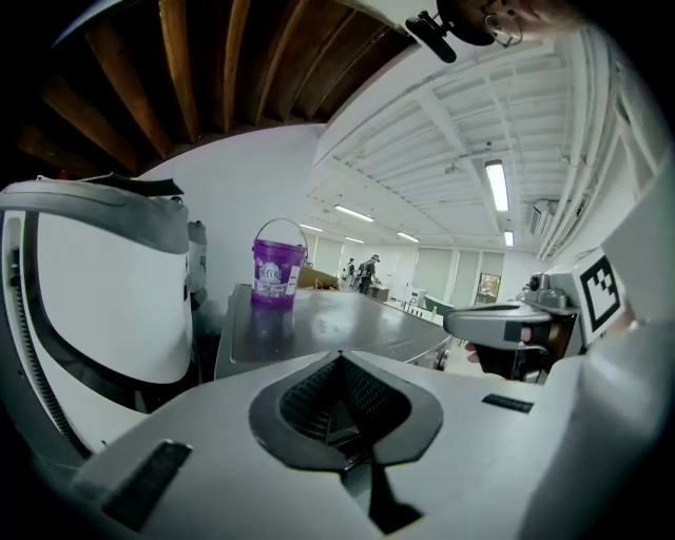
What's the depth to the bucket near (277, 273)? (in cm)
41.3
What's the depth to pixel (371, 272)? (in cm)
439.4
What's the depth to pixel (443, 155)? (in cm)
156.1
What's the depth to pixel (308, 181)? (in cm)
155.7
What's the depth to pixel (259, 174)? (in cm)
124.6
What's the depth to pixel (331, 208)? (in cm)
437.7
